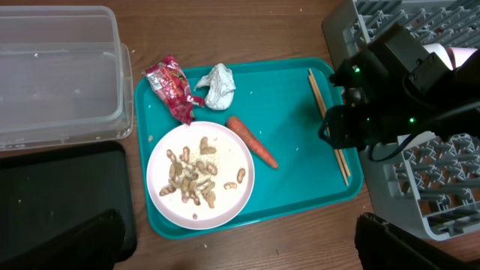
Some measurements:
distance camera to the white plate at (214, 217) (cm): 42.8
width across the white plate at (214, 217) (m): 0.187
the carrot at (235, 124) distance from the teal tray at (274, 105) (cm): 10.1
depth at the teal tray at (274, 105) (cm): 49.9
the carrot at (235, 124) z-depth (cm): 44.9
